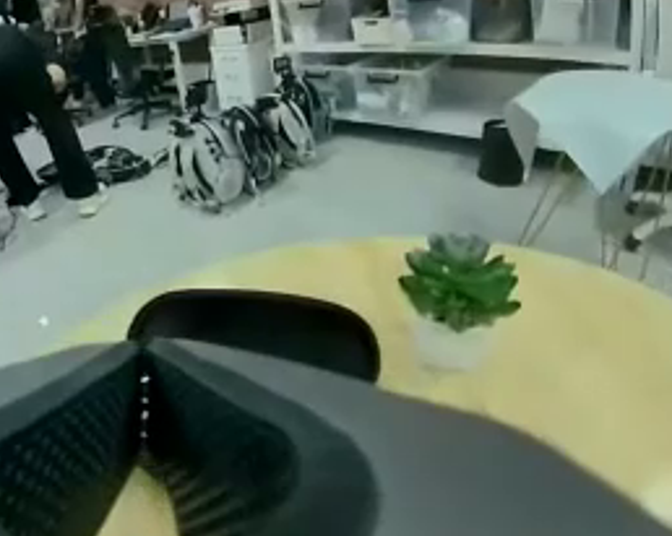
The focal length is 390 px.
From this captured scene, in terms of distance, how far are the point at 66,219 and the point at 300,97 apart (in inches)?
59.37

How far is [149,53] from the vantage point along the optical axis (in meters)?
3.419

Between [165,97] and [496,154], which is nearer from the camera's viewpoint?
[496,154]

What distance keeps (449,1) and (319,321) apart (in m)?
1.946

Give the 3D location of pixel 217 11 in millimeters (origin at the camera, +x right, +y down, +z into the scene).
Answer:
(-779, -1992, 2591)

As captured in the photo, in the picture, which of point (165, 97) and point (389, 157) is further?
point (165, 97)

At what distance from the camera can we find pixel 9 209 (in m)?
1.709

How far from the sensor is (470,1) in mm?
1669

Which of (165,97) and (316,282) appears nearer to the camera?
(316,282)

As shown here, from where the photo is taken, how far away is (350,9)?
1.974 meters

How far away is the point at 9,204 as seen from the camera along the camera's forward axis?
1.737 m

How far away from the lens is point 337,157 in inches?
88.79

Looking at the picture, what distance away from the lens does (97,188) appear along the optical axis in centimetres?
184.4

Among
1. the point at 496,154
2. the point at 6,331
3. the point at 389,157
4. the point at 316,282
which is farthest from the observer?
the point at 389,157

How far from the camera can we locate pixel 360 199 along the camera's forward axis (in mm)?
1930

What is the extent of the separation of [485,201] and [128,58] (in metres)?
2.589

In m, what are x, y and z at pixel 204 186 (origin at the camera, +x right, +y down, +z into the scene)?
(-0.586, -0.366, 1.747)

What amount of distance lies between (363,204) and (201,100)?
0.886m

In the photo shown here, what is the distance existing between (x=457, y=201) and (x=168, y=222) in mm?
1324

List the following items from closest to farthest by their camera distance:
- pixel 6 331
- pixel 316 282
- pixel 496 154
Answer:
pixel 316 282, pixel 6 331, pixel 496 154

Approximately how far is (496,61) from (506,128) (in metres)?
0.678

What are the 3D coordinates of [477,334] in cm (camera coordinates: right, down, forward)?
(8.5, 4.0, 26.0)

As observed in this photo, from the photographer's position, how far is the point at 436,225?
1776 mm
